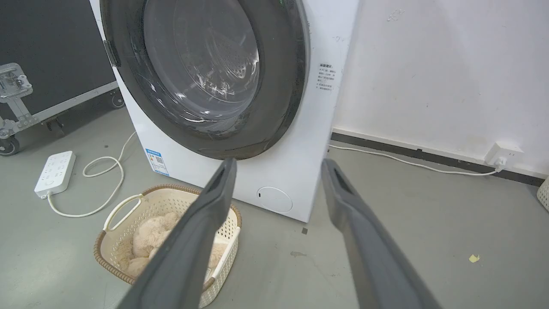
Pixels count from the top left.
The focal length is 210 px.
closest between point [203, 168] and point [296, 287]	Point [296, 287]
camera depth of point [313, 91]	41cm
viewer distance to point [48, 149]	95cm
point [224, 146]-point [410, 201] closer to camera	Point [224, 146]
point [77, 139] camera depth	103cm
